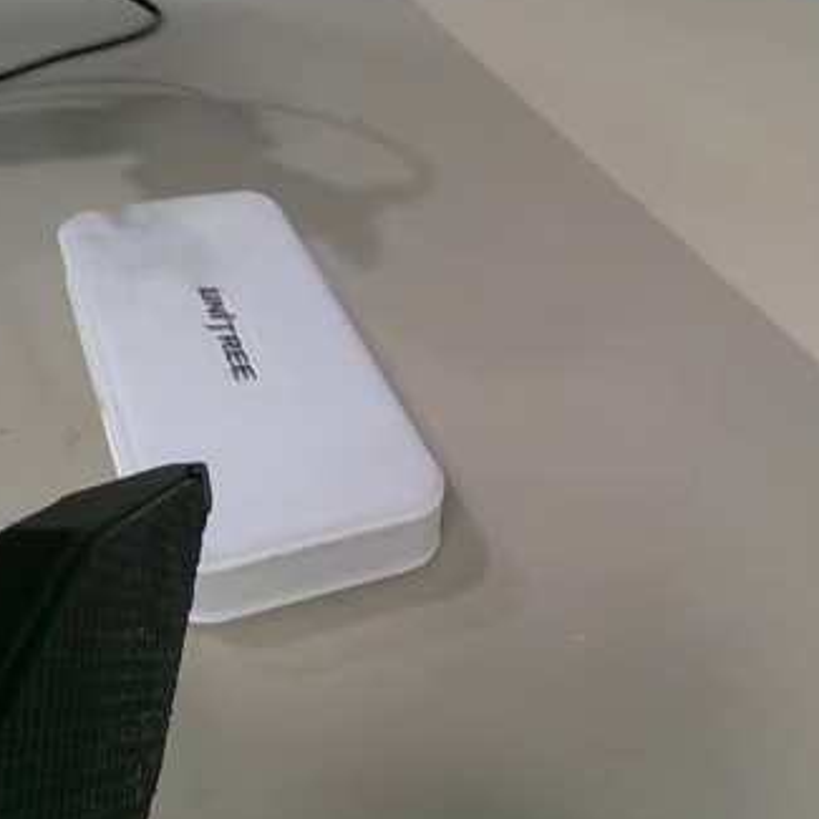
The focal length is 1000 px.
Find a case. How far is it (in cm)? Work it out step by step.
Location: (245, 396)
Endpoints: (113, 459), (358, 335)
Size in pixels = √((358 − 113)² + (459 − 335)²) = 275 px
Real size ≈ 8.5 cm
Depth = focal length × real size / size in pixels = 1000 × 8.5 / 275 = 30.9 cm
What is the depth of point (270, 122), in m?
0.48
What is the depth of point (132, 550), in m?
0.08
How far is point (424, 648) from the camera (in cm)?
24.9
